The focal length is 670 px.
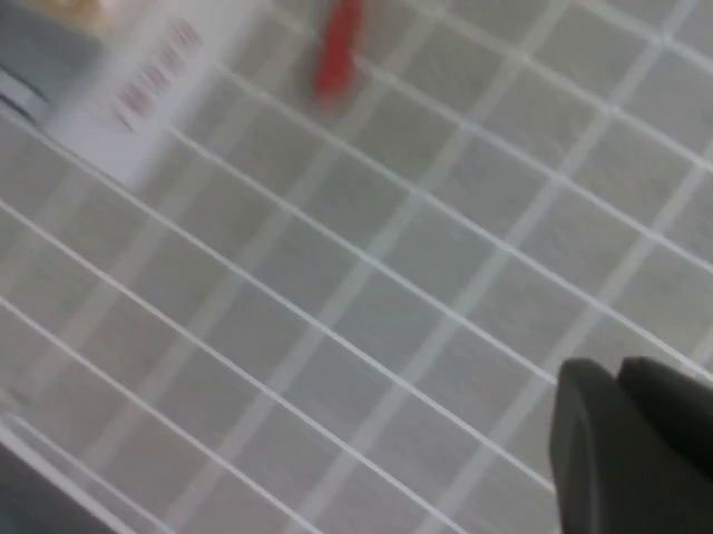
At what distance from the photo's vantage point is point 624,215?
12.07 inches

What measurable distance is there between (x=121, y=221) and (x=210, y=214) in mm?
45

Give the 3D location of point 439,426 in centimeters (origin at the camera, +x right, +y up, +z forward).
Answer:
(4.2, -7.0, 30.8)

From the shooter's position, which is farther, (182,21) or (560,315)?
(182,21)

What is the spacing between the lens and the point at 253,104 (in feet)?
1.092

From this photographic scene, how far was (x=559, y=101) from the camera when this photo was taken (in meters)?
0.316

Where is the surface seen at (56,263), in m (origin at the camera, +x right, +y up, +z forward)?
(-0.146, 0.006, 0.339)

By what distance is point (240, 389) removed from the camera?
32.1cm

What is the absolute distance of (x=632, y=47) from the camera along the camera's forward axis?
31.4cm

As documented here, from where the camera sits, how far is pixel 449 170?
1.048ft

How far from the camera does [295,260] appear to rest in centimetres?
32.2

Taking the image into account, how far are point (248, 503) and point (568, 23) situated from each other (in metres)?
0.271

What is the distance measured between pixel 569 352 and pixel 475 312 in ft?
0.148

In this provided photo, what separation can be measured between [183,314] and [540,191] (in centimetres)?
17.9

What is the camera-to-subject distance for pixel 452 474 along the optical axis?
30.6cm

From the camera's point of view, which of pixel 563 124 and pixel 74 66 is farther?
pixel 74 66

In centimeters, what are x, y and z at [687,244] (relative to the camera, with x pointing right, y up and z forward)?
(15.1, 1.3, 30.2)

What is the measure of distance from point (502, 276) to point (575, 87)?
0.095 meters

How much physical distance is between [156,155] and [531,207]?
184 mm

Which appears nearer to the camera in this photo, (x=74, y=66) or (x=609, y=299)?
(x=609, y=299)

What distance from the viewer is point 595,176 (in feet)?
1.017
